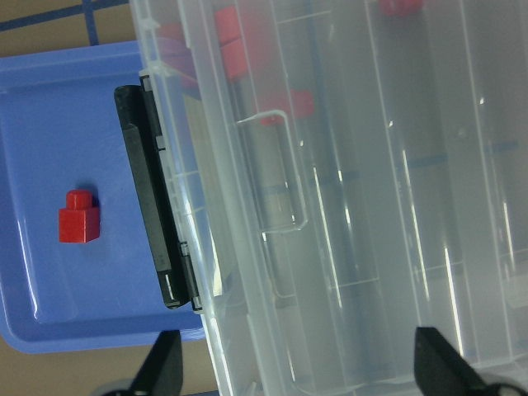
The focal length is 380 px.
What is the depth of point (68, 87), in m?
0.430
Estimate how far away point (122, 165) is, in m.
0.440
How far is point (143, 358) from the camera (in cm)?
46.8
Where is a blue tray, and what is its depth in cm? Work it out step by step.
Pixel: (49, 123)
Endpoints: (76, 48), (103, 347)
Span in pixels = sqrt((103 - 76)**2 + (347 - 48)**2) = 300 px
Real span ~ 33.7 cm
Distance = focal length * real span / span in pixels = 380 * 33.7 / 300 = 42.7 cm
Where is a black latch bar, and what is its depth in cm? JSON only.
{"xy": [152, 215], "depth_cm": 29.6}
